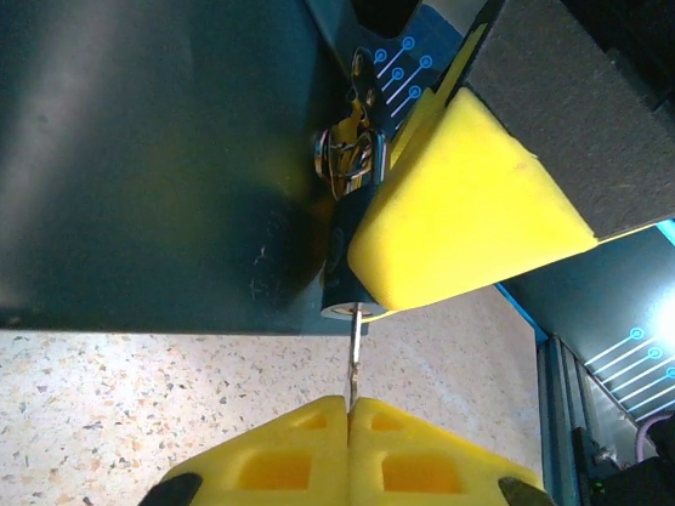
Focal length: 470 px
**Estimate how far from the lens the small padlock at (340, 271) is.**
3.7 inches

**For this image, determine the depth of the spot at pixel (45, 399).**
6.6 inches

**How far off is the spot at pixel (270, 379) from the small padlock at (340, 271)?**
6.8 inches

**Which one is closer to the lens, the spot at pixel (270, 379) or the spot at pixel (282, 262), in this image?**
the spot at pixel (282, 262)

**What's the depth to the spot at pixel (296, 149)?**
3.3 inches

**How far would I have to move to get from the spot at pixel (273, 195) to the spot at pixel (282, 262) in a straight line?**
0.5 inches

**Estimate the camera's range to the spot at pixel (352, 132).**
3.9 inches

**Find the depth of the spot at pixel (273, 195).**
3.2 inches

